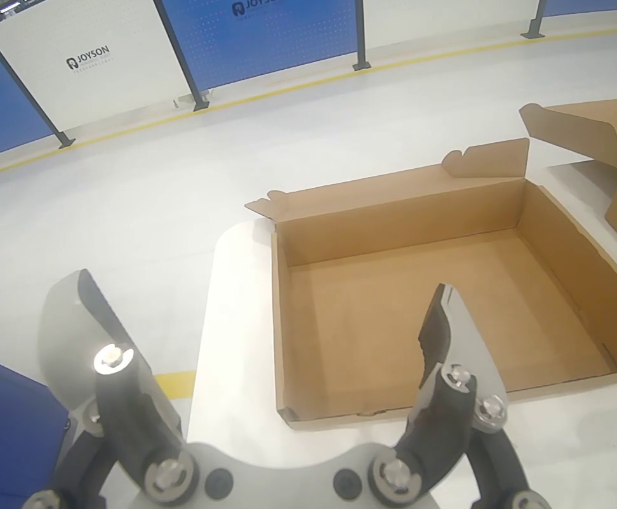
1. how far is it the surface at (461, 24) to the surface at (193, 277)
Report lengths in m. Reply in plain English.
It comes to 3.08 meters.
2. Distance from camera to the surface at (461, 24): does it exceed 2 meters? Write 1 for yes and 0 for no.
1
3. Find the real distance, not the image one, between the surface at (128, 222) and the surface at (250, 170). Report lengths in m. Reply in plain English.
My estimate is 0.85 meters.
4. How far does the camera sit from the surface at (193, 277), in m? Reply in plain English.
1.45 meters.
